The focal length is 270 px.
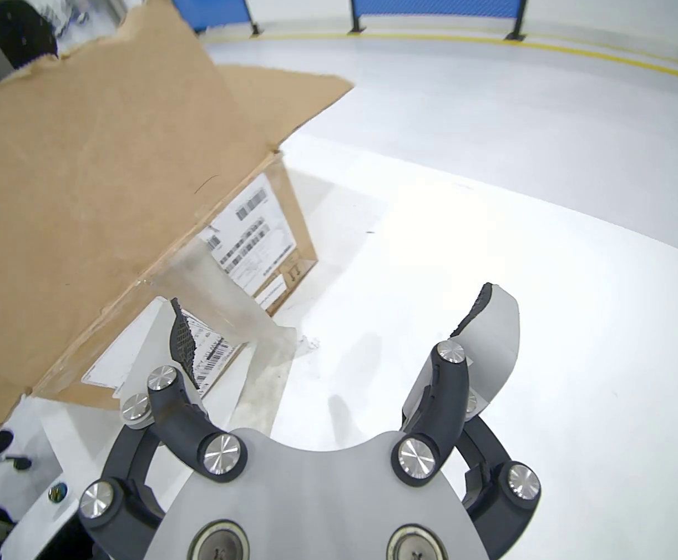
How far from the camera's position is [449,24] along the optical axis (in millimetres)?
2089

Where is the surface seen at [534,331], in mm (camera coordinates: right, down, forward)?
(193, 52, 264)

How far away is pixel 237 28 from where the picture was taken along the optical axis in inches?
122.30

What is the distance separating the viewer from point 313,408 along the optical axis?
0.864ft

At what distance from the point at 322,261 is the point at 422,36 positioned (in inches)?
111.10

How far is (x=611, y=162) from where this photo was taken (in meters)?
1.22

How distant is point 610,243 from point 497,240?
125 millimetres

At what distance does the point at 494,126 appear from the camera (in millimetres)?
1452

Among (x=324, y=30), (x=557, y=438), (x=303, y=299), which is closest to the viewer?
(x=557, y=438)

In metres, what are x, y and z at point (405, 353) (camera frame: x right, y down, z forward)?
(0.065, 0.077, 0.275)

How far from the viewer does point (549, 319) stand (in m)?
0.27

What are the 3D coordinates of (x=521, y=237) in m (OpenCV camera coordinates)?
(0.215, -0.049, 0.314)

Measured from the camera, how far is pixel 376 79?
1.89 meters

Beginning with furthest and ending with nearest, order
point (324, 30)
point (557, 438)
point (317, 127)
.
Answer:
point (324, 30), point (317, 127), point (557, 438)

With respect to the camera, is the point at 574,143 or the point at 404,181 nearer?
the point at 404,181

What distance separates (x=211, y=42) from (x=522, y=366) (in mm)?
4406

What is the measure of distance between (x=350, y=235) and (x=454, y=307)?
0.520ft

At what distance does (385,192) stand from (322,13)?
3.32 metres

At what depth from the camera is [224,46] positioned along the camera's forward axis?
2.82m

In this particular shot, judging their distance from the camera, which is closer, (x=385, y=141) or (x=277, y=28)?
(x=385, y=141)

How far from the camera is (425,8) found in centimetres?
206.4

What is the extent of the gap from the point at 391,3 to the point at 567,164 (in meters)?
2.15

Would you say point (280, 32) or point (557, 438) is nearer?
point (557, 438)
